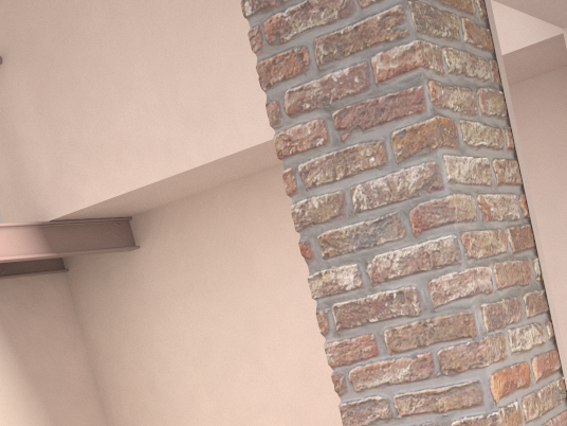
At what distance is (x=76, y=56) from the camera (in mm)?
5849

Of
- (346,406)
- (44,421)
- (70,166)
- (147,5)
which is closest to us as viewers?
(346,406)

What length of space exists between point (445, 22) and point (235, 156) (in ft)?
10.6

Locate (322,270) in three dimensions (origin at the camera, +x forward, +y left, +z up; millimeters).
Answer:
(2198, -86, -128)

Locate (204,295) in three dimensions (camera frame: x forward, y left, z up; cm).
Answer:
(631, 51, -53)

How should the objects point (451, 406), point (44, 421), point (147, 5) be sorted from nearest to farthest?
point (451, 406) → point (147, 5) → point (44, 421)

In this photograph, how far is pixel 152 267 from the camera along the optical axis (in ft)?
21.5

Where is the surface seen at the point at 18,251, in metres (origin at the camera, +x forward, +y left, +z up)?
(5.85, 1.51, -0.24)

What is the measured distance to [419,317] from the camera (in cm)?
206

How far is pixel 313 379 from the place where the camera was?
19.2 ft

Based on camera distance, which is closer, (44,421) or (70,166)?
(70,166)

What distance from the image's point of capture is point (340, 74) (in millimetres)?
2148

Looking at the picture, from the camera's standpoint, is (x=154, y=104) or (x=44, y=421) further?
(x=44, y=421)

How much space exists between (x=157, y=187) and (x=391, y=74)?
3.78 metres

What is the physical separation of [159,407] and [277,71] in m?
4.72

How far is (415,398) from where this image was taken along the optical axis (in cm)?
207

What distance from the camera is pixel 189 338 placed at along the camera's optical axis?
252 inches

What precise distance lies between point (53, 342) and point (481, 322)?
17.0 feet

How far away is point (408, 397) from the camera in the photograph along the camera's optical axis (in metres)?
2.08

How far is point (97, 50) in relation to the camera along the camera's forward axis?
5753 millimetres

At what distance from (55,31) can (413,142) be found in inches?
167

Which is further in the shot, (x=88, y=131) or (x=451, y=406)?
(x=88, y=131)

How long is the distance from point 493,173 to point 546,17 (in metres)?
1.90
